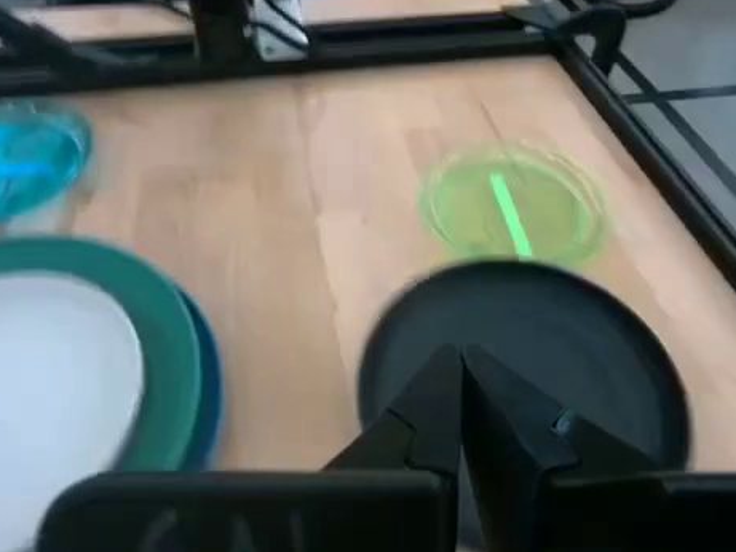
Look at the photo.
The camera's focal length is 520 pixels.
Query: Any black plate in view? Write 1 for yes and 0 for no.
Result: 1
Query: How far back from the lens is the spot at pixel <518, 27>?
Result: ~0.591 m
Query: How far would I have to move to get from the spot at pixel <192, 190> to the spot at pixel <93, 315> in a straight line?
Result: ~0.152 m
